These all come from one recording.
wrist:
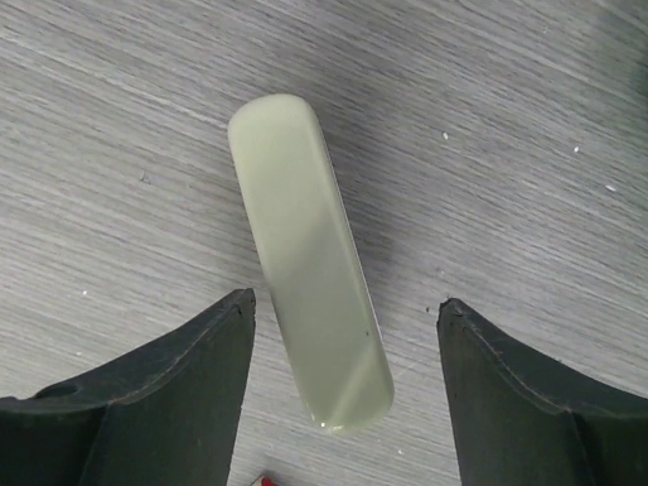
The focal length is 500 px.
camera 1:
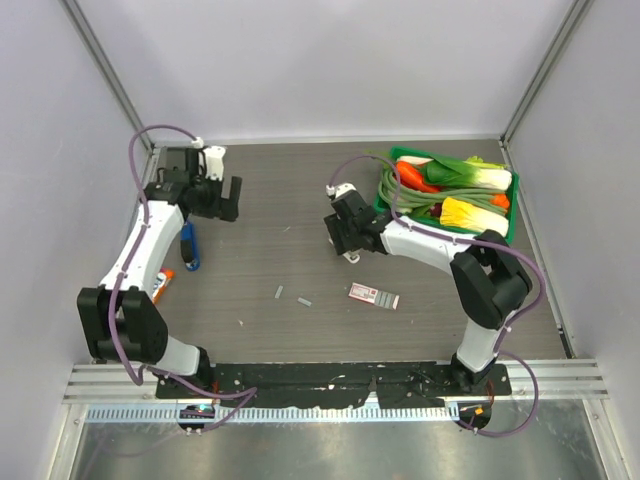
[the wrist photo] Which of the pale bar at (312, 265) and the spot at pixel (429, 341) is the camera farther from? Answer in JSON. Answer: {"result": "spot at pixel (429, 341)"}
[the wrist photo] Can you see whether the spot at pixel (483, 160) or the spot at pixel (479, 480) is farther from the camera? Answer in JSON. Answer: {"result": "spot at pixel (483, 160)"}
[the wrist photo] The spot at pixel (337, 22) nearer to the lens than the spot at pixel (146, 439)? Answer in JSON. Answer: {"result": false}
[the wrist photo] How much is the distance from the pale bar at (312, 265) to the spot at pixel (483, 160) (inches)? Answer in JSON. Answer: {"result_in": 3.4}
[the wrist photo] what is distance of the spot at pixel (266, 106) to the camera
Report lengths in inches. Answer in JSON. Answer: {"result_in": 5.9}
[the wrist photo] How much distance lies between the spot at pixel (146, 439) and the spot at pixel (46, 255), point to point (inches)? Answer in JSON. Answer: {"result_in": 5.8}
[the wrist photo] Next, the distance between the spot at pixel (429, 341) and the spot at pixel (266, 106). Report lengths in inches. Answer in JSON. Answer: {"result_in": 4.5}
